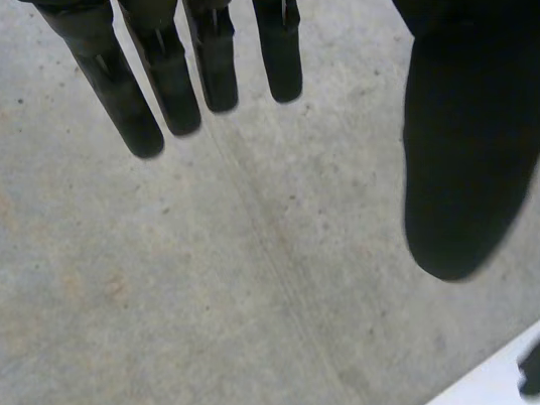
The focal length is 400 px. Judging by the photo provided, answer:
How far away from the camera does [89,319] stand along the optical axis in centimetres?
58.9

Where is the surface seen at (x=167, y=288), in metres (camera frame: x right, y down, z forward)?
(-0.160, 0.136, 0.624)

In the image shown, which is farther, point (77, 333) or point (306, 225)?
point (306, 225)

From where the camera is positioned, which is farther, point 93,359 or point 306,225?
point 306,225

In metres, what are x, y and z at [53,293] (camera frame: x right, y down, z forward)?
(-0.318, 0.135, 0.587)

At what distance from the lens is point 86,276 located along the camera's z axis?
602mm

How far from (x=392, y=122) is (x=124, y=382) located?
0.671 meters

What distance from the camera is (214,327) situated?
62.6 centimetres

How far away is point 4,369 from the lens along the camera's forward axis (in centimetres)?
55.1

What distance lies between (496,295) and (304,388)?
42.9cm

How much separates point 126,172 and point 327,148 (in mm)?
364

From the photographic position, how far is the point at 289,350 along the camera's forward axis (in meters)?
0.646

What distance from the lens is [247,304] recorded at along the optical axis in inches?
25.50

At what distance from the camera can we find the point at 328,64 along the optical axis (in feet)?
2.625

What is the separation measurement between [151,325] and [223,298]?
4.55 inches

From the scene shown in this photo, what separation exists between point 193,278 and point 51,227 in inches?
8.99

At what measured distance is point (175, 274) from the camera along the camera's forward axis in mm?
632

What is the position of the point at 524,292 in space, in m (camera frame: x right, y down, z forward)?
(0.517, 0.183, 0.781)

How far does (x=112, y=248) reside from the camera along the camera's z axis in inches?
24.42

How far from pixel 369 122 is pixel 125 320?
57.1 cm

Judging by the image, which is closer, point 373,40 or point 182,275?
point 182,275
